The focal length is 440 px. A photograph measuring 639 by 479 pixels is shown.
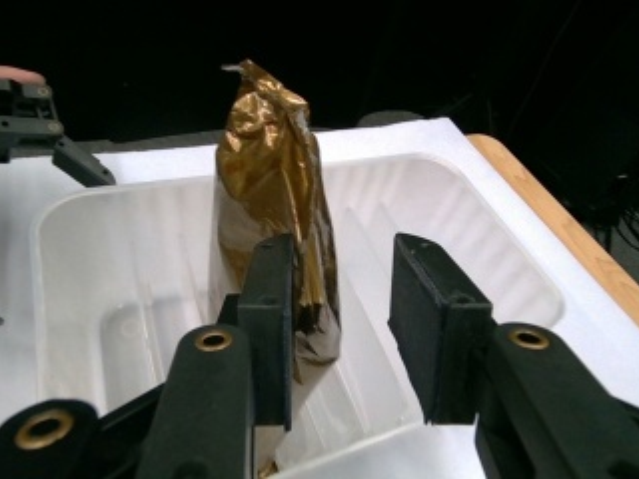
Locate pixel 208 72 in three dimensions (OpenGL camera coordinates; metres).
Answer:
(-0.297, 0.446, -1.148)

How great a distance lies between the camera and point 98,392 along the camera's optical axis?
9.15 inches

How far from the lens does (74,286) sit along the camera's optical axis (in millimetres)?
219

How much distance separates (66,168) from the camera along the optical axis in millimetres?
254

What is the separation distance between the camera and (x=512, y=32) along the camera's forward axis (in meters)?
1.131

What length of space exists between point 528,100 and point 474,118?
0.151 m

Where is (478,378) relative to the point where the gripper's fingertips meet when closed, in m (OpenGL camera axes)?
(0.021, -0.017, 0.038)

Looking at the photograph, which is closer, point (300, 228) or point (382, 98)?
point (300, 228)

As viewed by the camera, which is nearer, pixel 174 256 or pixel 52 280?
pixel 52 280

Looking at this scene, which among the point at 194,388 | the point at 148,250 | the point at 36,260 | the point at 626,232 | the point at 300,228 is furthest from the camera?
the point at 626,232

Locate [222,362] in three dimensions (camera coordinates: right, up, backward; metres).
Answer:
(-0.014, -0.018, -0.063)

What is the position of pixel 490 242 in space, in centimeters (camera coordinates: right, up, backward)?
(9.8, -0.2, -25.3)

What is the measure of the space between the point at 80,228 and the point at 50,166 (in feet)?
0.516

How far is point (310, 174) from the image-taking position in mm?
111

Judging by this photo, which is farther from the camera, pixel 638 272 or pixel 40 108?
pixel 638 272

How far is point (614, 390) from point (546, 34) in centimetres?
112.6

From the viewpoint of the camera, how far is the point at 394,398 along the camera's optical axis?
0.264m

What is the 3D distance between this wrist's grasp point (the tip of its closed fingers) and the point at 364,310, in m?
0.193

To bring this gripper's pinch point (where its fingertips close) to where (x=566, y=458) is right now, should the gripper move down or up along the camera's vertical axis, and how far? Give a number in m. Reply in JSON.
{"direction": "down", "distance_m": 0.017}

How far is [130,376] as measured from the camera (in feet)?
0.793

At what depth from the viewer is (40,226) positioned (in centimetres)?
18.8

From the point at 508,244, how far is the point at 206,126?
3.856 feet

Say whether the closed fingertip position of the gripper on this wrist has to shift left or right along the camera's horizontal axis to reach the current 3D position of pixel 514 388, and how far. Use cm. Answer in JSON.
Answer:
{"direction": "right", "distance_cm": 2.1}

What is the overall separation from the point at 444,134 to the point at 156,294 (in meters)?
0.334

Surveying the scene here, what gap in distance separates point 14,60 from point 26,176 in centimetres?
88.6

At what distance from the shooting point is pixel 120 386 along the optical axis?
237 mm

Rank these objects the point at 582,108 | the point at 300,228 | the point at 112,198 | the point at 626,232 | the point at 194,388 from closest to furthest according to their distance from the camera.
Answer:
1. the point at 194,388
2. the point at 300,228
3. the point at 112,198
4. the point at 582,108
5. the point at 626,232
